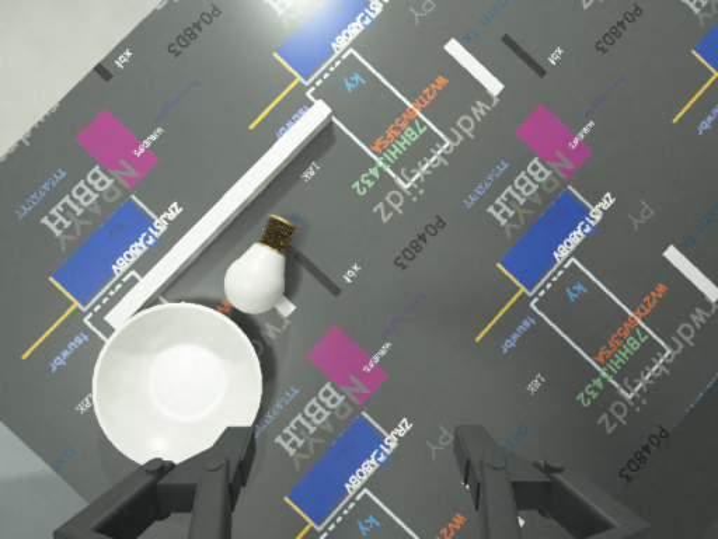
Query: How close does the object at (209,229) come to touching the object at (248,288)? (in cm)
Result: 2.4
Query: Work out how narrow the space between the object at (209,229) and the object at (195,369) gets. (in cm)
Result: 0.6
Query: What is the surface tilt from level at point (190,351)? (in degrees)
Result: 0
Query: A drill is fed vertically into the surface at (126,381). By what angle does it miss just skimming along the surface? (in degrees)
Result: 54
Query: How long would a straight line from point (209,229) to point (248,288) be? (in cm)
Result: 6.6
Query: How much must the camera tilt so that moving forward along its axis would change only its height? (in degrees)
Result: 4
